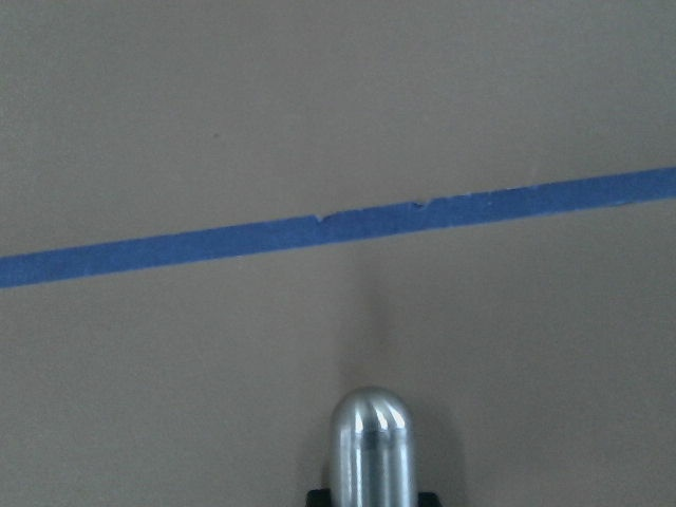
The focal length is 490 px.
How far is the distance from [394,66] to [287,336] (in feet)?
0.303

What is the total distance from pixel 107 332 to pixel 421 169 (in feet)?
0.369

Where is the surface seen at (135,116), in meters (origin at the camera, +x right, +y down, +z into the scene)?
(-0.065, -0.044, 0.156)

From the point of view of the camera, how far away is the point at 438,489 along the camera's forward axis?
155 millimetres

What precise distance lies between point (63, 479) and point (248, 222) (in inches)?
3.98

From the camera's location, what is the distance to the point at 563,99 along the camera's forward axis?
156 mm

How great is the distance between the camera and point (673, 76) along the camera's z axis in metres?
0.156

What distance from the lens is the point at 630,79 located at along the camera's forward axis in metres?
0.156

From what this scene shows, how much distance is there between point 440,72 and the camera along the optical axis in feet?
0.513

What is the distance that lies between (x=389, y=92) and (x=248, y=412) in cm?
11.1

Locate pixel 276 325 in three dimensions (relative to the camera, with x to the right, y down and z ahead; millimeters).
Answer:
(-20, 22, 156)

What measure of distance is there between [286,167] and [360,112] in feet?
0.096

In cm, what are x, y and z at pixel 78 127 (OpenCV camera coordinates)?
(-8.3, -4.1, 15.6)

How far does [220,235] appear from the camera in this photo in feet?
0.512

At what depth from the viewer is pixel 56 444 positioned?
0.156 meters

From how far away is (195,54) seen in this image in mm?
156

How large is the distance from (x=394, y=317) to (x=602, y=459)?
0.080m

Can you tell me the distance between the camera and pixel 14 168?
0.156 metres
